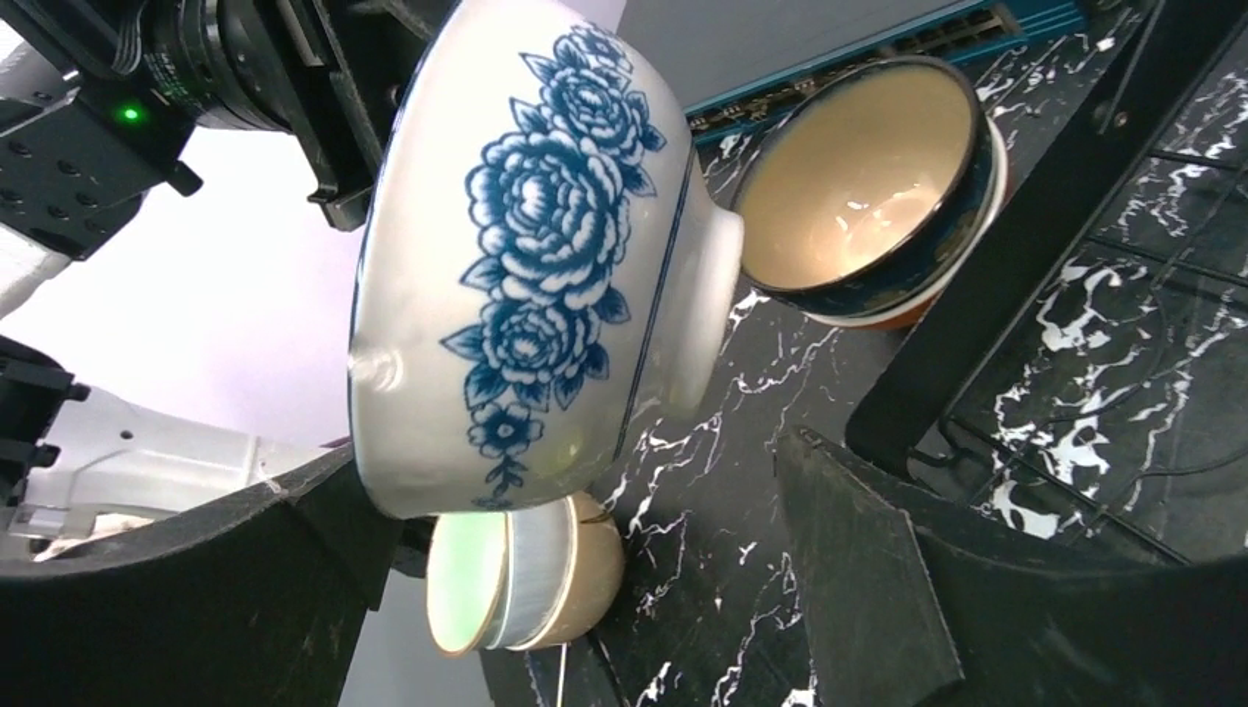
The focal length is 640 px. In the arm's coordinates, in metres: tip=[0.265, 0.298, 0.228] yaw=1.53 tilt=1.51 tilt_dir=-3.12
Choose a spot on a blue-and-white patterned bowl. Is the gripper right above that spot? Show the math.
Blue-and-white patterned bowl: at (552, 254)
Spot straight below the gripper: (1002, 584)
Error right in the image ≈ 0.047 m (measured parallel to the ground, though from here the point appears left of the landing spot)
Error up in the image ≈ -0.003 m
Image right, in the arm's axes = (cos(yaw), sin(yaw)) = (cos(1.53), sin(1.53)) = (0.041, 0.999)
Image up, in the arm's axes = (-sin(yaw), cos(yaw)) = (-0.999, 0.041)
Move = error right * image right + error up * image up = 0.047 * (0.041, 0.999) + (-0.003) * (-0.999, 0.041) = (0.005, 0.047) m
New position = tip + move = (0.265, 0.298) + (0.005, 0.047) = (0.270, 0.345) m
Distance to move = sqrt(0.005^2 + 0.047^2) = 0.047 m
Lined up (within 0.02 m)? 0.047 >= 0.02, so no
